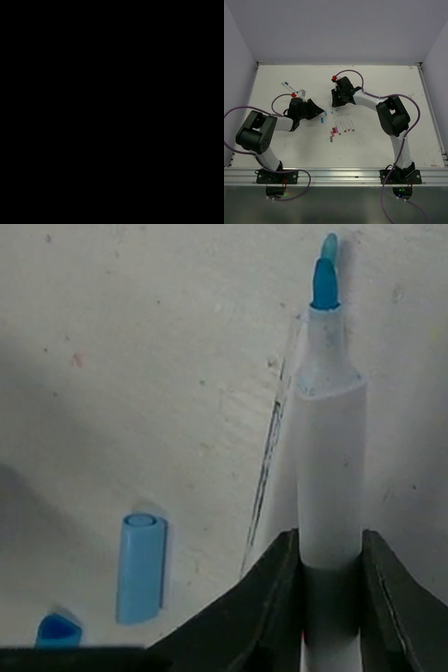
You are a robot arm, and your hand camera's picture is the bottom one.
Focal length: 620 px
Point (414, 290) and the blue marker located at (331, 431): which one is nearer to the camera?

the blue marker located at (331, 431)

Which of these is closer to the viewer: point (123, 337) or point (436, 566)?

point (436, 566)

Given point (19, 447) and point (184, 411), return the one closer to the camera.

point (184, 411)

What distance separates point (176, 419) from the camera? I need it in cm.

17.7 centimeters

